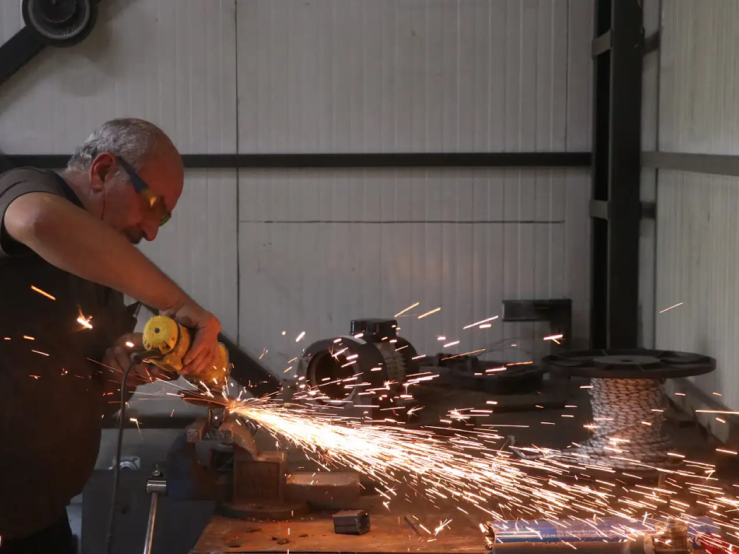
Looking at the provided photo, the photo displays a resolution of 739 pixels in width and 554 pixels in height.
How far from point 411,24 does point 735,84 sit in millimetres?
2145

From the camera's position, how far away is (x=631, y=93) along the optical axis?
13.7 feet

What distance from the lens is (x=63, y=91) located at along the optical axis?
4877 millimetres

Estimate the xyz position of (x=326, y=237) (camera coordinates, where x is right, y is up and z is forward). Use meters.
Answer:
(-0.23, 0.21, 4.96)

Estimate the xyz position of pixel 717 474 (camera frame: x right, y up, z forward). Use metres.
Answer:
(1.00, -0.57, 2.76)

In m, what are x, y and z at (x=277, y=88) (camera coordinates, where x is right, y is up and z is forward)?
(-0.48, 0.98, 4.87)

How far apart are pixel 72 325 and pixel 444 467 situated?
1.16m

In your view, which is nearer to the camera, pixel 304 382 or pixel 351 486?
pixel 351 486

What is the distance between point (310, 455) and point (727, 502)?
121 centimetres

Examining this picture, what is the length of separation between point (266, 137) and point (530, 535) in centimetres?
325

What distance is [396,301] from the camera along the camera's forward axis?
16.3ft

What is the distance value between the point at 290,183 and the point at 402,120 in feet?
2.18

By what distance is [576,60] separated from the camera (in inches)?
190

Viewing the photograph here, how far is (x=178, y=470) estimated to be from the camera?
2.50 m

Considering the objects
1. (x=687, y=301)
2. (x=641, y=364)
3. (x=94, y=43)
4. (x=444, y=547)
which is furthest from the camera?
(x=94, y=43)

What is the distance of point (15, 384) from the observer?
2129 mm

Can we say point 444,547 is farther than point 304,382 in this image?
No

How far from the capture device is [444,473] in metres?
2.74

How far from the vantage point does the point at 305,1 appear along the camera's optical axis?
15.9ft

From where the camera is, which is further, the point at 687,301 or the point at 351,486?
the point at 687,301

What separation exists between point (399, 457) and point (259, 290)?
2239 millimetres

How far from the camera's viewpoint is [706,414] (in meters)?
3.37

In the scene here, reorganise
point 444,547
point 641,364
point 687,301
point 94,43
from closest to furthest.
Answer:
point 444,547, point 641,364, point 687,301, point 94,43
